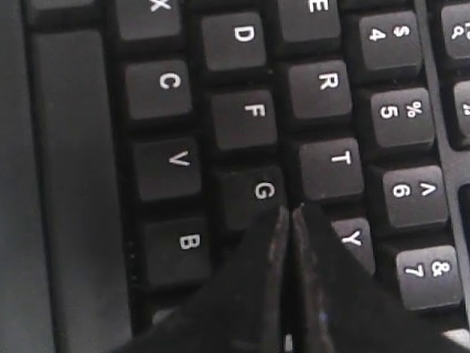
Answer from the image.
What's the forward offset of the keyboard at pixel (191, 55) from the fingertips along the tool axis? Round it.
~3cm
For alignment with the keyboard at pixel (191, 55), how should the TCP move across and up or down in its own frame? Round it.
2cm left, 4cm up
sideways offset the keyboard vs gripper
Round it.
2cm left
